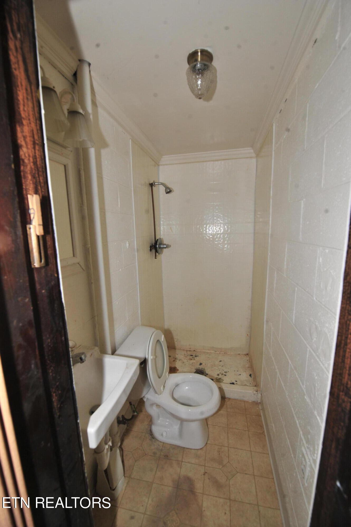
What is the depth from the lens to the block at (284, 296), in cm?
119.5
